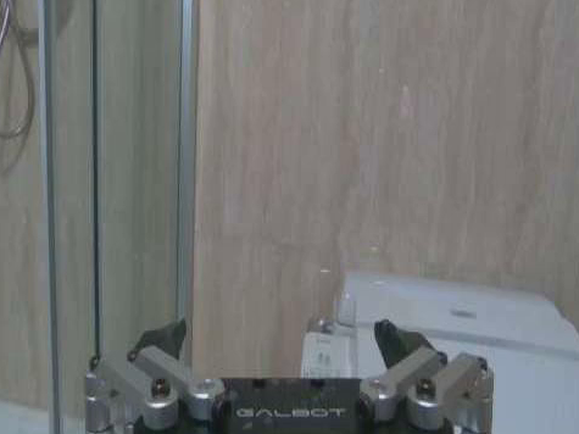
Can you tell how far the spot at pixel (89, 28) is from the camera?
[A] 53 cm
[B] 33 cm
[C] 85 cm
A
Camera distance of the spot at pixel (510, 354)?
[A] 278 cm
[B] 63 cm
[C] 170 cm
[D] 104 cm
B
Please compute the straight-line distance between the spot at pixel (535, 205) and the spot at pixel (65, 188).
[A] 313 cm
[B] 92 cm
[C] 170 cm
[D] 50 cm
B
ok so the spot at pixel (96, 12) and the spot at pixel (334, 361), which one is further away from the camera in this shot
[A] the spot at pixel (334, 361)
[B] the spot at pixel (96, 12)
A
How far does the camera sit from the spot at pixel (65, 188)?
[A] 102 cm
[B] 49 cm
B
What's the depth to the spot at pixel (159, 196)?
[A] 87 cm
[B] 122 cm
A
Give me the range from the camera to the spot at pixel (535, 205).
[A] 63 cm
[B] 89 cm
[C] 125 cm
B
